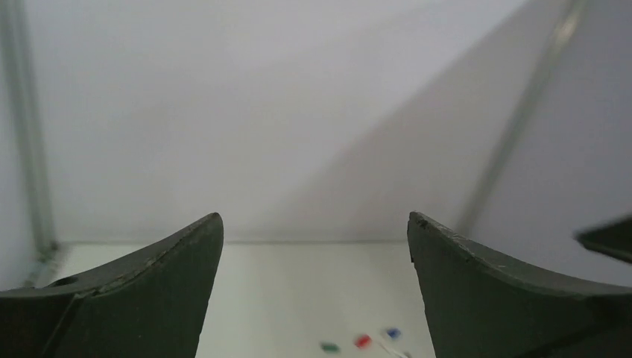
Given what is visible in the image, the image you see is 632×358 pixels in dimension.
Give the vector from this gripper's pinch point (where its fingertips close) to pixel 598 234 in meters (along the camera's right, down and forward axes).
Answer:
(0.407, 0.061, 0.308)

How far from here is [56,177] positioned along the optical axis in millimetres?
646

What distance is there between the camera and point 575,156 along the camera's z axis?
0.83m

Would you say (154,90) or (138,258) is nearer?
(138,258)

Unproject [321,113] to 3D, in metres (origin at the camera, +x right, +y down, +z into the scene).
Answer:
(0.009, -0.158, 0.761)

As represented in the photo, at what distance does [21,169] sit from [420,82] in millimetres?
870

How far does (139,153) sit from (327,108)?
1.395 ft

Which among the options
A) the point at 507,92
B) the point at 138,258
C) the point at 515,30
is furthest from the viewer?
the point at 507,92

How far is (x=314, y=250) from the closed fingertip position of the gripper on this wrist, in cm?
74.0

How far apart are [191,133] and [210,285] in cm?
62.0

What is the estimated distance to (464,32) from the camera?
77.4 cm

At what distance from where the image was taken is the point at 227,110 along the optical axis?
2.265 feet

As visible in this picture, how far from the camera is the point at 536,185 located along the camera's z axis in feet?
3.01

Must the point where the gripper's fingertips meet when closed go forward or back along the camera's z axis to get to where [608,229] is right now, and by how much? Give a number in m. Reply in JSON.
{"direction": "forward", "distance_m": 0.303}

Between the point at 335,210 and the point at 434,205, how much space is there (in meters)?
0.35

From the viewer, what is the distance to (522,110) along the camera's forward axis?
37.29 inches

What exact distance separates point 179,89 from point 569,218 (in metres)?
1.00

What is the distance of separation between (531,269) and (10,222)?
784 millimetres

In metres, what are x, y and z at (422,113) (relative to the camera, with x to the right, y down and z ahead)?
(0.278, -0.177, 0.850)

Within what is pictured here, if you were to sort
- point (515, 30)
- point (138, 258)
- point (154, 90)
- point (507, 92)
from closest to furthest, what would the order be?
point (138, 258) < point (154, 90) < point (515, 30) < point (507, 92)

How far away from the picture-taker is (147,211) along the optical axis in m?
0.74

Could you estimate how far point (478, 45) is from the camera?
804 mm

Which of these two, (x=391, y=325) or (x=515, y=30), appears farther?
(x=515, y=30)

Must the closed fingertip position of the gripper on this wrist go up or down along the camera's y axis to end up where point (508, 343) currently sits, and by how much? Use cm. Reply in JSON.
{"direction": "down", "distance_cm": 1.9}

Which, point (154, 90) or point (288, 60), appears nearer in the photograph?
point (154, 90)

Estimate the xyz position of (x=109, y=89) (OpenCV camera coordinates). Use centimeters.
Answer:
(-39.7, -17.2, 60.4)

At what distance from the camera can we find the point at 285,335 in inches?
24.34
